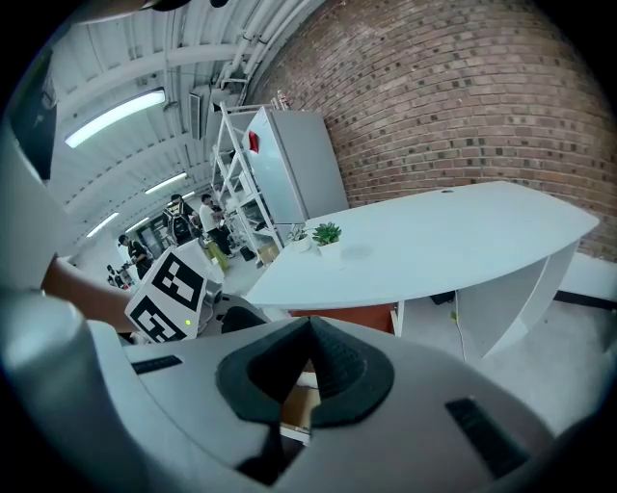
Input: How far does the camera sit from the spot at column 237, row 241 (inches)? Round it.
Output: roughly 143 inches
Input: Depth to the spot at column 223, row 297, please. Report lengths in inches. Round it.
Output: roughly 8 inches
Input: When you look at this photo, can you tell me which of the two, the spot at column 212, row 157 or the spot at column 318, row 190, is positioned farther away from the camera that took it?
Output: the spot at column 212, row 157
